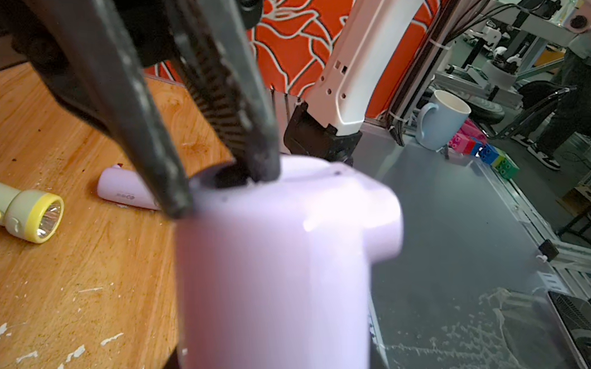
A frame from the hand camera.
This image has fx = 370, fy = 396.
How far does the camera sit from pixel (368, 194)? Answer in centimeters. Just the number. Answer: 6.9
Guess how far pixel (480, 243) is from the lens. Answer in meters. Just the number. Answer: 0.649
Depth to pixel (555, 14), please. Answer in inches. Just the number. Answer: 27.5
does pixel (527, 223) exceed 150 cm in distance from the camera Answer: no
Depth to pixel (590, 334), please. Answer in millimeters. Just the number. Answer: 572
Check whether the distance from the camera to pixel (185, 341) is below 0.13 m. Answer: yes
